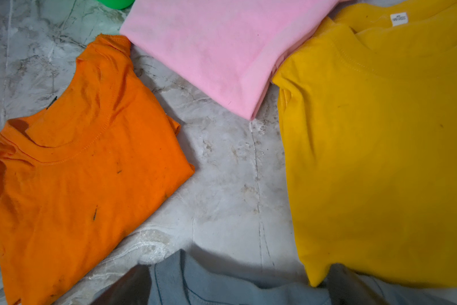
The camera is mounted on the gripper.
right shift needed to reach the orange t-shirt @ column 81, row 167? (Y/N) N
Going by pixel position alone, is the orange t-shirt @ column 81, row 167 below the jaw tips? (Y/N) N
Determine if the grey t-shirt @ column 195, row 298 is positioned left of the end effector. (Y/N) Y
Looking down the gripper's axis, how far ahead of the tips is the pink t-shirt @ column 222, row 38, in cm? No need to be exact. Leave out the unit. 20
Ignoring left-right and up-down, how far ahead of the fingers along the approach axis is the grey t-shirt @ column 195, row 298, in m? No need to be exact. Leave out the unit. 0.04
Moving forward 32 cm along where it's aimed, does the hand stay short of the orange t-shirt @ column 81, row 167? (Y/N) N
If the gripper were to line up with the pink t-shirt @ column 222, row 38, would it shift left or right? left
